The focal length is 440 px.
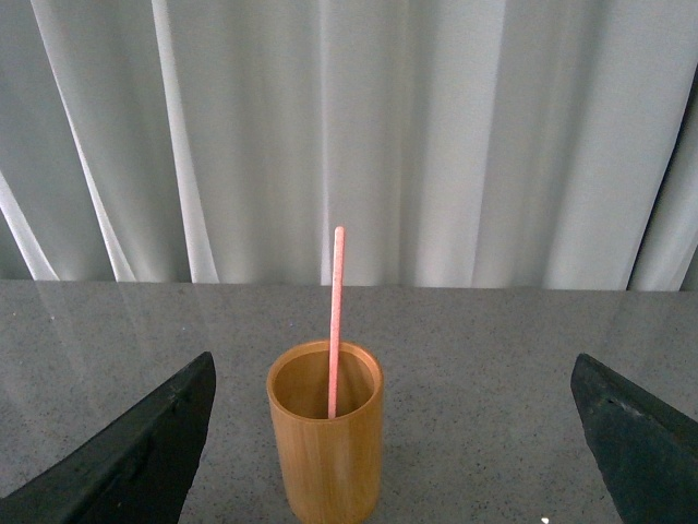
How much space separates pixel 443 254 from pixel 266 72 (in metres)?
0.343

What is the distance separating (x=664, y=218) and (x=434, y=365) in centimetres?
39.1

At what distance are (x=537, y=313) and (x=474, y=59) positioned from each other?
0.342 metres

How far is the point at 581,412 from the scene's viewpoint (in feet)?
0.312

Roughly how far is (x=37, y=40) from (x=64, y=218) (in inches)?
9.62

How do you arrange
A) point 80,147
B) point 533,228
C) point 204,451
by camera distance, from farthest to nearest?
1. point 533,228
2. point 80,147
3. point 204,451

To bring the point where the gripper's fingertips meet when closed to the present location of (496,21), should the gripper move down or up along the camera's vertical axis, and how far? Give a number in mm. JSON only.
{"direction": "up", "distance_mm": 291}

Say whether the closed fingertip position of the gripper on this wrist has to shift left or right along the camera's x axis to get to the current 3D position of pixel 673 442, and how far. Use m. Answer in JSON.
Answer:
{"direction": "right", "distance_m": 0.046}

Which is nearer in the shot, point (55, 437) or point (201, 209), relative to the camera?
point (55, 437)

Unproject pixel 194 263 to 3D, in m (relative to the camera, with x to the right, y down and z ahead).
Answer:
(-0.236, -0.006, 0.663)

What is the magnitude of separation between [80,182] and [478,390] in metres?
0.606

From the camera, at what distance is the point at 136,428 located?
2.87 inches

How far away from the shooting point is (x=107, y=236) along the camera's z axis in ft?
2.099

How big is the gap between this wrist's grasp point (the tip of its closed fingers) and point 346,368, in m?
0.251

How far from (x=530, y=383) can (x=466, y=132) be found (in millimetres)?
308

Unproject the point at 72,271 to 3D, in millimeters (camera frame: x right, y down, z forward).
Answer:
(-449, 6, 698)

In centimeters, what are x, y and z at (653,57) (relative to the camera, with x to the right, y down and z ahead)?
(34.8, -24.0, 49.1)

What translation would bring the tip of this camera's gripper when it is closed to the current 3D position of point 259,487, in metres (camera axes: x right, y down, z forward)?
(-0.087, 0.170, 0.278)

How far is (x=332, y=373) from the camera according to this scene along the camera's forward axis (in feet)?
1.103

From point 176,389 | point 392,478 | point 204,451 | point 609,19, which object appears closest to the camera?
point 176,389

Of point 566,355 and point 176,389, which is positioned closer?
point 176,389

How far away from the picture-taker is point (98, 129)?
54.5 centimetres

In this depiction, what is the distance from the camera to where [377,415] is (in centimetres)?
30.6

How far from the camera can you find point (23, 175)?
23.45 inches

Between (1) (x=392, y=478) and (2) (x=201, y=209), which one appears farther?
(2) (x=201, y=209)

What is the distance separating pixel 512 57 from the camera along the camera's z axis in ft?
1.611

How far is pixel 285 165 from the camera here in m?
0.605
